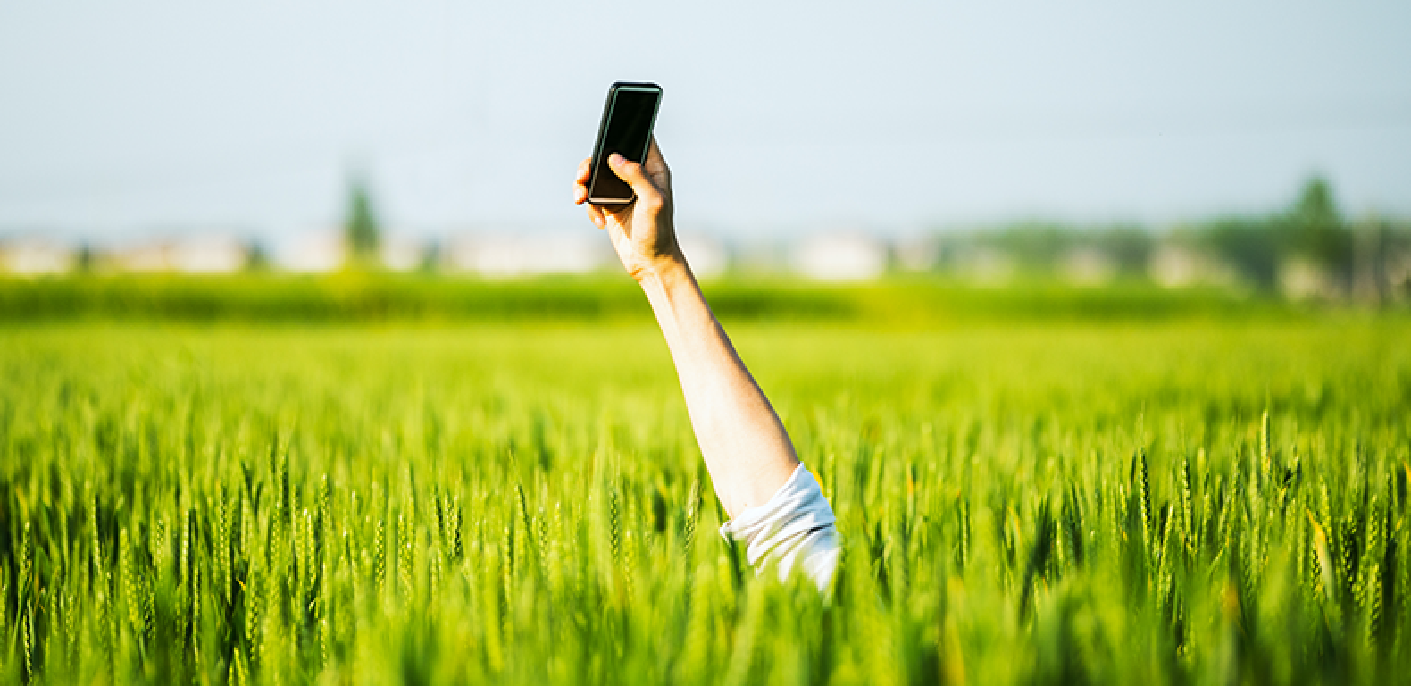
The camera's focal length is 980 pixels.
The length of the black smartphone at (x=622, y=138) is about 12.4 cm.
